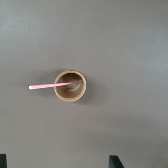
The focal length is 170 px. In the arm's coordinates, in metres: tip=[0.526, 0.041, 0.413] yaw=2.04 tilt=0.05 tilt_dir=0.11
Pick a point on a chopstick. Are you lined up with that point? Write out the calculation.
Chopstick: at (52, 84)
Going straight down, the gripper lands at: (67, 99)
Gap right in the image ≈ -0.036 m
Gap up in the image ≈ 0.044 m
Image right, in the arm's axes = (cos(yaw), sin(yaw)) = (cos(2.04), sin(2.04)) = (-0.452, 0.892)
Image up, in the arm's axes = (-sin(yaw), cos(yaw)) = (-0.892, -0.452)
Move = gap right × image right + gap up × image up = -0.036 × (-0.452, 0.892) + 0.044 × (-0.892, -0.452) = (-0.023, -0.052) m
Target = tip + move = (0.526, 0.041) + (-0.023, -0.052) = (0.503, -0.011) m
Length of the move = √((-0.023)² + (-0.052)²) = 0.057 m
Lined up (within 0.02 m)? 0.057 ≥ 0.02, so no
